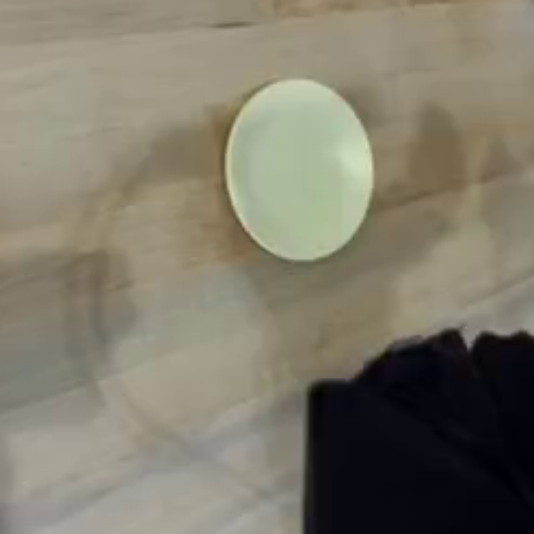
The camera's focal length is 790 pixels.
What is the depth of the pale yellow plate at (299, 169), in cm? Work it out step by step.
True span ≈ 11.5 cm
Edge pixels: (298, 78), (298, 260)
Span in the image = 260 − 78 = 182 px
Depth = focal length × true span ÷ span in the image = 790 × 11.5 ÷ 182 = 49.9 cm
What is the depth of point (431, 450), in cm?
14.8
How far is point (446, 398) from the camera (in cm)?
16.6
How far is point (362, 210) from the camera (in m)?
0.534
